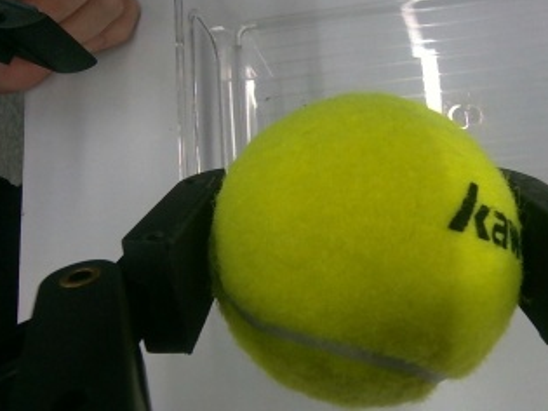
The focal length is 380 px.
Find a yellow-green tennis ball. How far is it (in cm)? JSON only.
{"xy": [366, 237], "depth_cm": 6.5}
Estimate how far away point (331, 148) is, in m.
0.072
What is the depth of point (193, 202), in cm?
8.4
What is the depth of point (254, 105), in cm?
22.4
